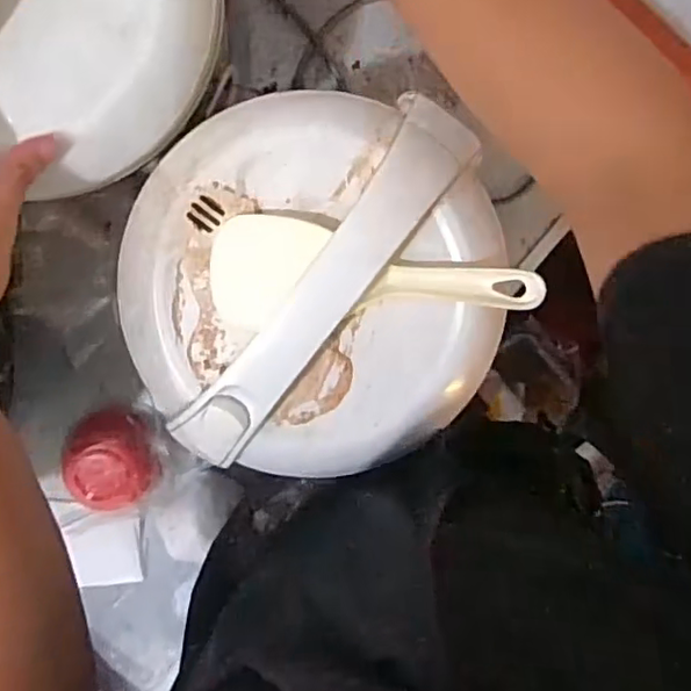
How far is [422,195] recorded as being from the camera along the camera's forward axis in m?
0.393

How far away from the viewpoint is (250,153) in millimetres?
411

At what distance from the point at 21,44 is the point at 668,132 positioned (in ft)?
1.145

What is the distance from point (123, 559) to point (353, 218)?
49.3cm

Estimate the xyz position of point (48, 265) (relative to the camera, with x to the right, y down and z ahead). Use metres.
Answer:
(-0.262, -0.073, 0.612)

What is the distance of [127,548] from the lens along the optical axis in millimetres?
729

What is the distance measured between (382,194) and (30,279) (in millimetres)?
369

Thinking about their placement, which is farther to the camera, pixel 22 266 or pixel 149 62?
pixel 22 266

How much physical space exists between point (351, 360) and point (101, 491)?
0.324 meters

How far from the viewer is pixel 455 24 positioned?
1.122ft

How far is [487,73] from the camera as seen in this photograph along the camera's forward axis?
0.342 metres

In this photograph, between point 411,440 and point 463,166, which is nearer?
point 463,166

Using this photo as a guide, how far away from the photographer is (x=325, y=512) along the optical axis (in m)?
0.532

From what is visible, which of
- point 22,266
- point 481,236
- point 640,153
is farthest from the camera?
point 22,266

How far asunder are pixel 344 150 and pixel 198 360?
0.523 feet

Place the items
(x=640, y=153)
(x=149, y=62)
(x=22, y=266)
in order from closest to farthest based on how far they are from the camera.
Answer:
(x=640, y=153) → (x=149, y=62) → (x=22, y=266)

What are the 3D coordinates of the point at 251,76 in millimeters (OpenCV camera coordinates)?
(-86, -247, 611)

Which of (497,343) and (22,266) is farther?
(22,266)

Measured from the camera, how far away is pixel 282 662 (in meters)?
0.502

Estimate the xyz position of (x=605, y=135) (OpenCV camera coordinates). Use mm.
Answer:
(123, -99, 312)

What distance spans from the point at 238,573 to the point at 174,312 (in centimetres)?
21.3

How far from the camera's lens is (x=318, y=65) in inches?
23.93

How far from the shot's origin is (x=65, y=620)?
16.96 inches
